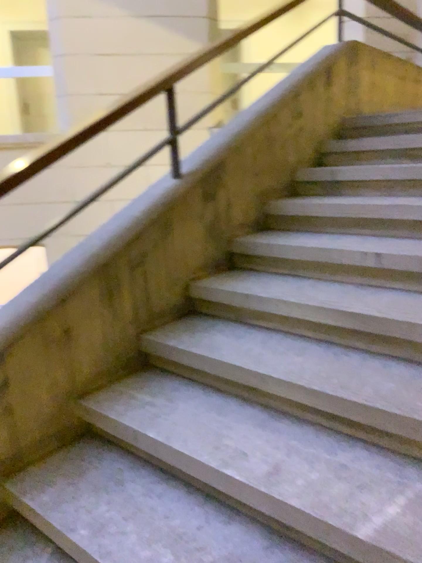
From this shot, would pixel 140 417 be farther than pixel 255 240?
No

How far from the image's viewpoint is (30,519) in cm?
143

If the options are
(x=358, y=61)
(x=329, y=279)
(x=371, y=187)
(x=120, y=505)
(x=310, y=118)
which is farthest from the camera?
(x=358, y=61)

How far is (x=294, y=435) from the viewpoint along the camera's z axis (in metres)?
1.45

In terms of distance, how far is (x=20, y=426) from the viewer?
5.36ft

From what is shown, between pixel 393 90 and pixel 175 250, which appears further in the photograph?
pixel 393 90

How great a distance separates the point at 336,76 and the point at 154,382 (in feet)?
8.17

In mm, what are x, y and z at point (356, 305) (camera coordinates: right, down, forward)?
(525, 109, 1694)

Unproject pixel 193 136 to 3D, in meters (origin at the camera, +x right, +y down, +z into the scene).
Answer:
(-0.09, -0.74, 2.51)

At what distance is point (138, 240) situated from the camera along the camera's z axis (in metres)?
1.97

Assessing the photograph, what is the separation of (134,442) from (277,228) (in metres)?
1.43

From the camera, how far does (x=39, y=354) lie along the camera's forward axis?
1.66 m

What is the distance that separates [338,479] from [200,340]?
0.77 metres

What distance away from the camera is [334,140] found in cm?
308

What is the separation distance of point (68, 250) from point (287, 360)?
967 mm

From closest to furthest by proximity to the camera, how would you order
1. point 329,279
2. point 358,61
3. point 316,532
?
point 316,532
point 329,279
point 358,61

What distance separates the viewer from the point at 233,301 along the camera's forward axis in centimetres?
201

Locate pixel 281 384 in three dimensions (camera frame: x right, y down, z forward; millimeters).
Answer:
(230, 353, 1521)

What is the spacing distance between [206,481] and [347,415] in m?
0.46

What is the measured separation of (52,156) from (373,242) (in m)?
1.34

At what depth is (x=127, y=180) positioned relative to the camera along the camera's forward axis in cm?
217

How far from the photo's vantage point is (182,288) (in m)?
2.19

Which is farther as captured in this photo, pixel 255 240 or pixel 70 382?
pixel 255 240
